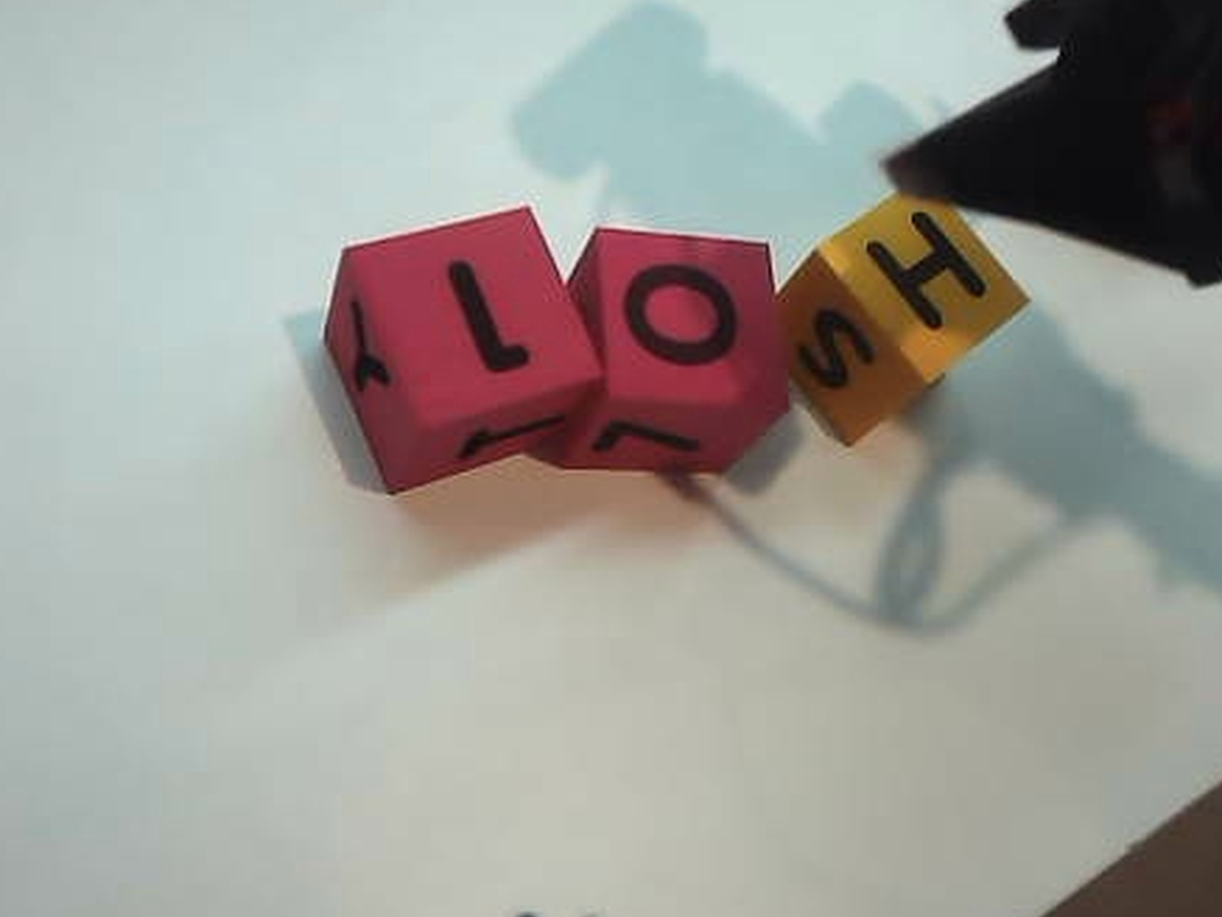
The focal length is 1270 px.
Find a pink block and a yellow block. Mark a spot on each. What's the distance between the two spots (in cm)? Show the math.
Pink block: at (459, 345), depth ~ 29.5 cm
Yellow block: at (899, 292), depth ~ 33.3 cm
Offset across the image ~ 11.0 cm
Depth offset = 33.3 - 29.5 = 3.8 cm
Distance = sqrt(offset across the image**2 + depth offset**2) = sqrt(11.0**2 + 3.8**2) = 11.6 cm
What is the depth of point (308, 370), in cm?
34.8
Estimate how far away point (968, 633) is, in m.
0.387
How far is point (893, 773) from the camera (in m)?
0.362
